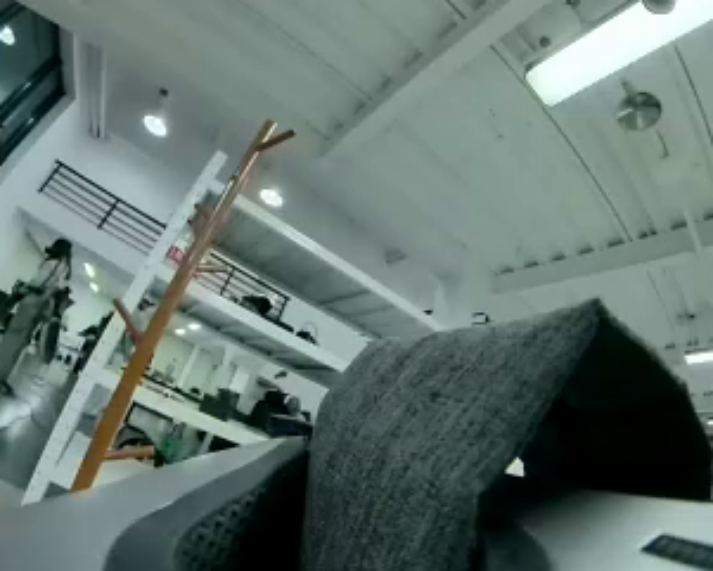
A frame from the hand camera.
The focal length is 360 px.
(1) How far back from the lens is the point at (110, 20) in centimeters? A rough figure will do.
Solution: 148 cm.
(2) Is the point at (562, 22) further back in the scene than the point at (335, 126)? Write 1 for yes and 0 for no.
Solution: 0
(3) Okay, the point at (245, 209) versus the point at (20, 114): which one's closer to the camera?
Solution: The point at (245, 209).
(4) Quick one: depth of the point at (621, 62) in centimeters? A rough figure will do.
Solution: 108 cm.
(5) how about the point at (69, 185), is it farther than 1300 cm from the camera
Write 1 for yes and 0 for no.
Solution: 0
